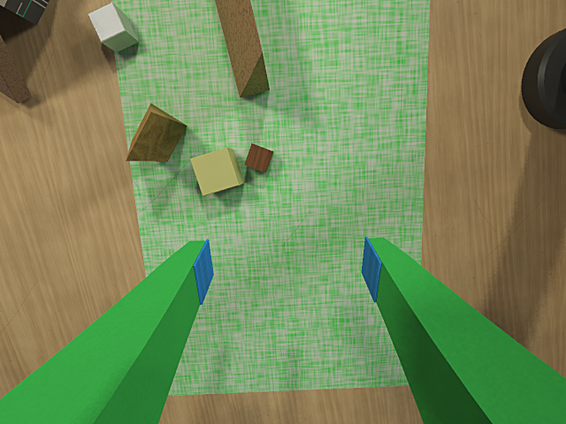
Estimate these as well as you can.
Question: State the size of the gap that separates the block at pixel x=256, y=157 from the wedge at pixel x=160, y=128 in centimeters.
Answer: 6.6

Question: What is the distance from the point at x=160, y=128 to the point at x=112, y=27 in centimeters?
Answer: 9.9

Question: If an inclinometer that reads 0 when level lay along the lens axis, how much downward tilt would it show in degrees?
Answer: 80

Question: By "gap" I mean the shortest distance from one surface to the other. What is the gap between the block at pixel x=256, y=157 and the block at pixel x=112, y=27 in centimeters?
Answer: 13.9

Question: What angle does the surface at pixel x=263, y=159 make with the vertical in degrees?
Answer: 90

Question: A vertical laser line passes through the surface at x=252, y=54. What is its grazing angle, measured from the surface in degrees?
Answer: 18

